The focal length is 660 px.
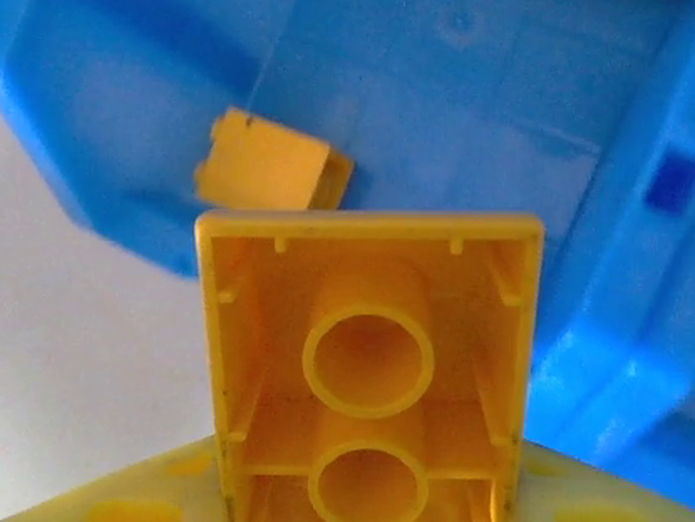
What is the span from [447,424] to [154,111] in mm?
149

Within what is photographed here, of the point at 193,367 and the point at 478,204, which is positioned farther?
the point at 193,367

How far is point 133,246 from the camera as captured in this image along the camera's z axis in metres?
0.199

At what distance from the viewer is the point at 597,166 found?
8.42 inches

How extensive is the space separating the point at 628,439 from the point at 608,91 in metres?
0.125

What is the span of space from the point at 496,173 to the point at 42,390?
7.85 inches

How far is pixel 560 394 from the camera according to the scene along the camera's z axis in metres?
0.132

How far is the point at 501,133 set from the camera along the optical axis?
222 millimetres

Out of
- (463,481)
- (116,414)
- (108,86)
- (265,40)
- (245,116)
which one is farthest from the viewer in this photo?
(116,414)

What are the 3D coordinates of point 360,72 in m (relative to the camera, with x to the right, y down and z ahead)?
(0.005, -0.068, 0.235)

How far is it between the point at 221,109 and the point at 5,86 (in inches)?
3.47

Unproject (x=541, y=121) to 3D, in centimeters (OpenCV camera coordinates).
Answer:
(6.6, -4.7, 21.9)

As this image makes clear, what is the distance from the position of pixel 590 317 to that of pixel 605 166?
0.110m

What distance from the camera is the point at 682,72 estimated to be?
4.43 inches

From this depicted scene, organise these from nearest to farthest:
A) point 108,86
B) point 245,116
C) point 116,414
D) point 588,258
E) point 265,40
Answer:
point 588,258, point 108,86, point 245,116, point 265,40, point 116,414

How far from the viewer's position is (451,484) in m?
0.084

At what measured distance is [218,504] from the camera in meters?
0.073

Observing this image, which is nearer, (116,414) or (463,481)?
(463,481)

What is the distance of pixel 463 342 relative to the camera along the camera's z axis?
0.280 ft

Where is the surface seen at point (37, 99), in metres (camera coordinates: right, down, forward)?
(-0.074, -0.039, 0.157)

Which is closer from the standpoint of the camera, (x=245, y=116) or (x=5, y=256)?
(x=245, y=116)

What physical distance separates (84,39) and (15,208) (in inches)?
5.45

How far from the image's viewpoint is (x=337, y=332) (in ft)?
0.274
